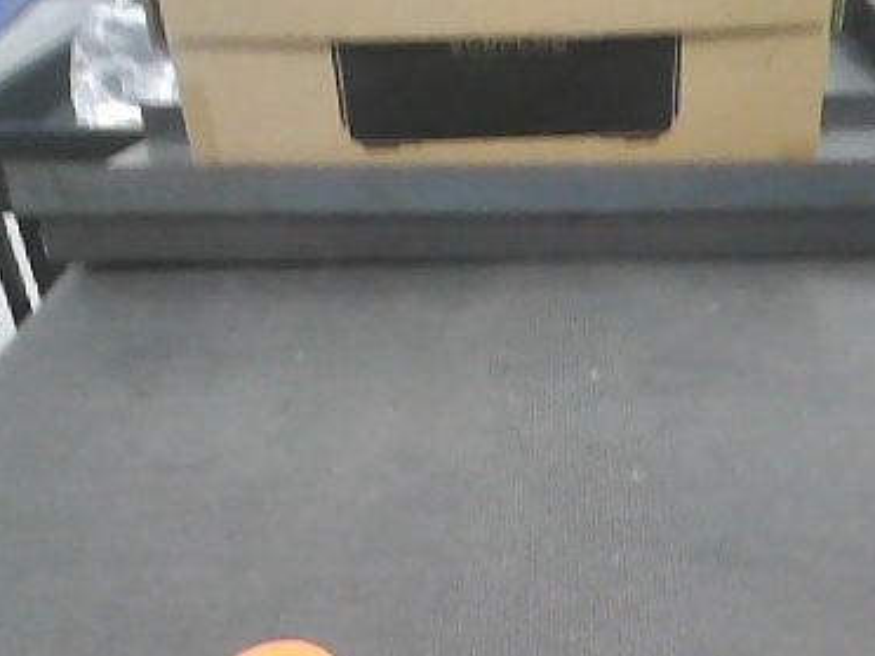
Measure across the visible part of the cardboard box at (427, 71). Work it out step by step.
Real span ≈ 45.5 cm
Opposite edges: (179, 71), (824, 71)
Span in pixels = 824 − 179 = 645 px
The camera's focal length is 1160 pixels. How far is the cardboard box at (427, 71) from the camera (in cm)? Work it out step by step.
Distance from the camera = focal length × real span / span in pixels = 1160 × 45.5 / 645 = 81.8 cm
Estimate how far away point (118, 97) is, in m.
1.334
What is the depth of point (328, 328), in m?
0.803
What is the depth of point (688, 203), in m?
0.846
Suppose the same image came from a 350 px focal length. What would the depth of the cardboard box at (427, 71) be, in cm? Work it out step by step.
Distance from the camera = focal length × real span / span in pixels = 350 × 45.5 / 645 = 24.7 cm
